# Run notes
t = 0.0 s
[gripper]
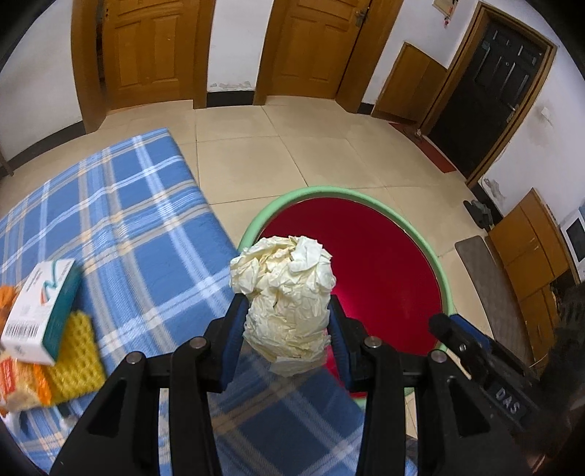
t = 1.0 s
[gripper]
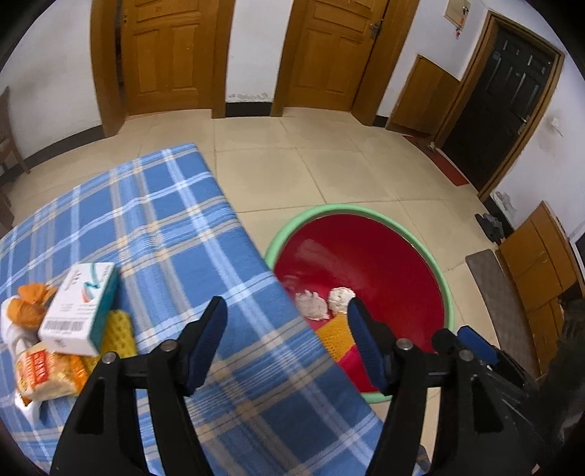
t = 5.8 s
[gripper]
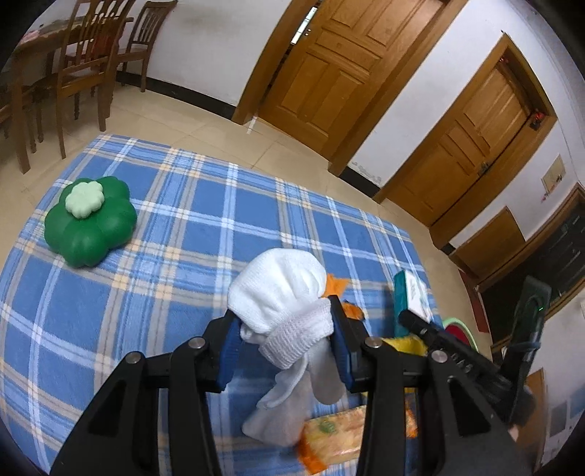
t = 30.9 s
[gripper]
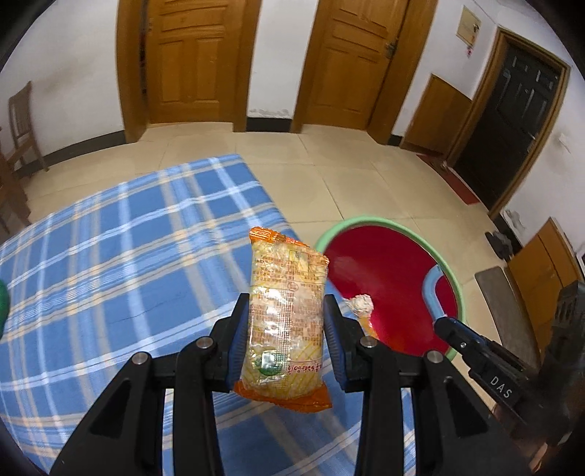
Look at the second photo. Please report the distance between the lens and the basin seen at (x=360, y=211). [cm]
29.4 centimetres

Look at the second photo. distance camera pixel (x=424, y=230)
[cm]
113.0 centimetres

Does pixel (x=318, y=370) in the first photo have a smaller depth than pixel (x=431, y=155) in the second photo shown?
yes

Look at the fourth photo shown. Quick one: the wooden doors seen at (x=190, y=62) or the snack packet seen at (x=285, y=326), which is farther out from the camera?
the wooden doors

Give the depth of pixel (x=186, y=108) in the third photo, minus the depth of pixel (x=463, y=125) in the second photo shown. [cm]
-27.4 centimetres

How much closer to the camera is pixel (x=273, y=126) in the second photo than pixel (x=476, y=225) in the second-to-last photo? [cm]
23.4 centimetres

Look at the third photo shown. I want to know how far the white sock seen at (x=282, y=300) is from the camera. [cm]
10.4 centimetres

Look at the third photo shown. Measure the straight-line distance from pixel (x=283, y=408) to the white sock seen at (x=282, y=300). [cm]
8.7 centimetres

